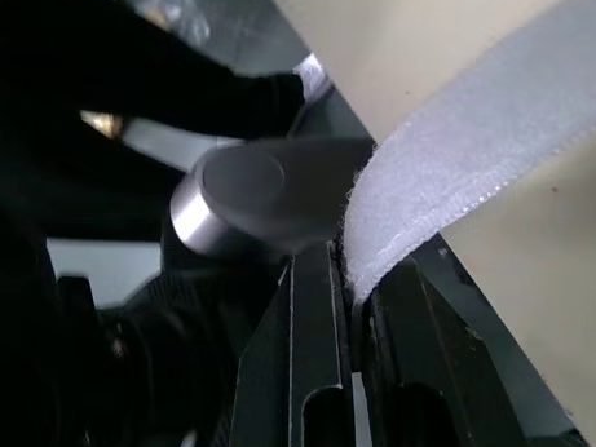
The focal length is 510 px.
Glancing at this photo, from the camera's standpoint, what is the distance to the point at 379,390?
66mm

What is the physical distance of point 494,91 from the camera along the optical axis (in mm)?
68

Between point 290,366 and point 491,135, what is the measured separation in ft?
0.132

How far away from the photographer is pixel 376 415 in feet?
0.214

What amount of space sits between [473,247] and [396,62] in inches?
2.81

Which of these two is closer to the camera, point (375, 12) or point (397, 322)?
point (397, 322)

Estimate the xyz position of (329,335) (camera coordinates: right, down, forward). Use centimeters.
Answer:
(0.4, 1.5, 7.0)

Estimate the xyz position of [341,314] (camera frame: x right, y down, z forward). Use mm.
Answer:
(6, 13, 73)

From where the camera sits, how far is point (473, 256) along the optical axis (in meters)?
0.141

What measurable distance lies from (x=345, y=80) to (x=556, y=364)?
0.380 ft

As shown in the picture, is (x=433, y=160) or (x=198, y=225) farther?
(x=198, y=225)

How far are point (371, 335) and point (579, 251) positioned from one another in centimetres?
8.2

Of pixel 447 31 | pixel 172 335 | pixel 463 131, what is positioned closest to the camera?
pixel 463 131

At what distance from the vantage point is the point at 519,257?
0.135 metres

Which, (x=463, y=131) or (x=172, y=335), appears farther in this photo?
(x=172, y=335)

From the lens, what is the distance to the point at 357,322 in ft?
0.256

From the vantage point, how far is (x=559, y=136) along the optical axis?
0.067m

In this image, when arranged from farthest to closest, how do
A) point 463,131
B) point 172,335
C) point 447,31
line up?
point 172,335
point 447,31
point 463,131

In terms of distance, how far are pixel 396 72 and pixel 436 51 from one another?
0.015m

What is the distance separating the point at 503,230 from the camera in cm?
13.9

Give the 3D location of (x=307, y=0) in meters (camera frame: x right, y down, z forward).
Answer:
(0.004, -0.092, 0.206)

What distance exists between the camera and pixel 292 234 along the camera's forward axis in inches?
12.86
